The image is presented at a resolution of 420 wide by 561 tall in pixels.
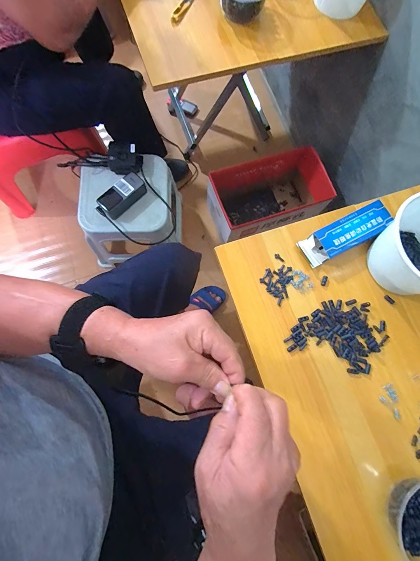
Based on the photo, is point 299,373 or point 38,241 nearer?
point 299,373

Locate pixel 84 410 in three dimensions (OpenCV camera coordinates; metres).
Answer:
(-0.152, 0.158, 0.334)

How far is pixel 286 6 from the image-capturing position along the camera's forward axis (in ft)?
2.092

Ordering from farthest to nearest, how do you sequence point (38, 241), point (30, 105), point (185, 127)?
point (185, 127)
point (38, 241)
point (30, 105)

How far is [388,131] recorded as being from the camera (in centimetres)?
72.7

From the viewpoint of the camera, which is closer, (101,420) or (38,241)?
(101,420)

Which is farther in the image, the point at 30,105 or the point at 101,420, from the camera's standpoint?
the point at 30,105

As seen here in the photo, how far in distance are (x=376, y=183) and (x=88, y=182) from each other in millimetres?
871

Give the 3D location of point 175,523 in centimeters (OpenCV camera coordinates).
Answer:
(-4.8, 34.4, 38.8)

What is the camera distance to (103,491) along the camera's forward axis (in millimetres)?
322

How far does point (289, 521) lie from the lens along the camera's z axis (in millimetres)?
1003

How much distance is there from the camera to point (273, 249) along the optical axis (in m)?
0.501

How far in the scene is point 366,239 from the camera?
1.591 ft

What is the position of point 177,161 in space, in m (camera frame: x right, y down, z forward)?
(-0.131, -0.493, 1.101)

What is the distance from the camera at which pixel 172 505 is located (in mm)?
403

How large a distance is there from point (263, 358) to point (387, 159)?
2.298 ft

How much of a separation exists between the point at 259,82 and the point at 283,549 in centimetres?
192.3

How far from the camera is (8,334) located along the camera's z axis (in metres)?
0.263

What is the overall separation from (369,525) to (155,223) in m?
0.762

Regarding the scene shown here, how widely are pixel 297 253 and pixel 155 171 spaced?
0.515m

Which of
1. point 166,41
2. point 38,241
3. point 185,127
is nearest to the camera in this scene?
point 166,41

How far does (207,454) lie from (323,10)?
37.54 inches

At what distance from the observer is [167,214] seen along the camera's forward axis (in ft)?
2.536
